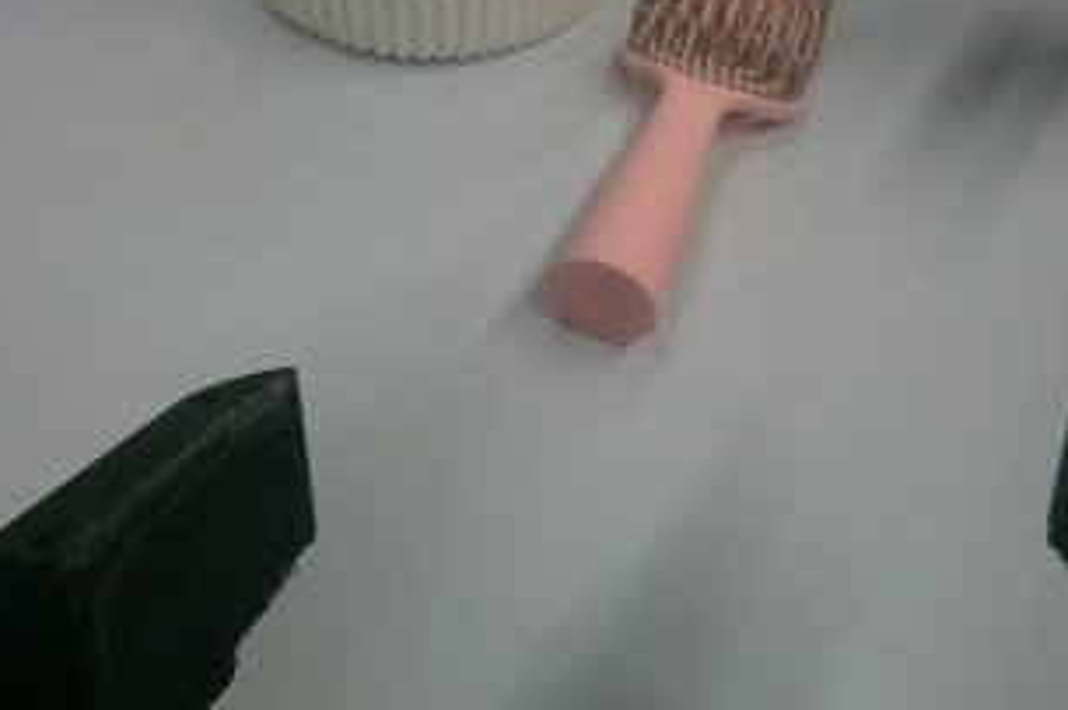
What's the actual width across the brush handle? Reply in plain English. Close to 2.5 centimetres.
